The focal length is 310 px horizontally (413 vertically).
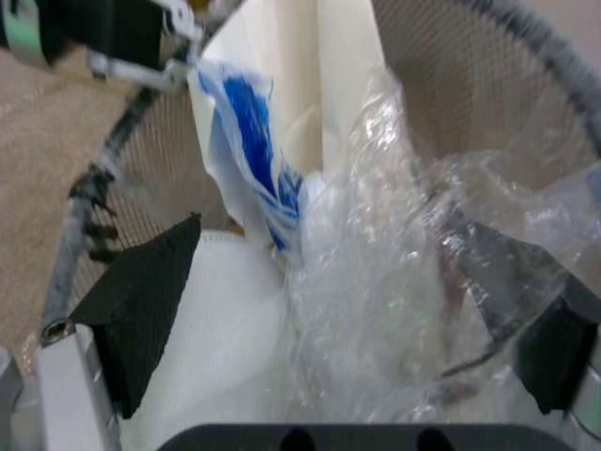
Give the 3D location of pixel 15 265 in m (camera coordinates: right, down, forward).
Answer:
(-0.455, 0.046, 0.485)

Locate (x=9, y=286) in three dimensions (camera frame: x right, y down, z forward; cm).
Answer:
(-44.1, 6.8, 45.9)

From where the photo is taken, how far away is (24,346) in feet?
1.333

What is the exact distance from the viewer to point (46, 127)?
0.739 metres

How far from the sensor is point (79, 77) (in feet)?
3.033

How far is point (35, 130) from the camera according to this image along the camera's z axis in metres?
0.728

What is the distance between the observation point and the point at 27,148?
680mm

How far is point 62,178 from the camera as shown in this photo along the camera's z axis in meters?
0.627

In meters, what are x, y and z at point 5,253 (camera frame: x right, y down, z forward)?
(-0.484, 0.033, 0.499)

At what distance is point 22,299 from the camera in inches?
17.62

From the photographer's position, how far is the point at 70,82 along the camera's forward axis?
898 mm

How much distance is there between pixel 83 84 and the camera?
2.945 feet
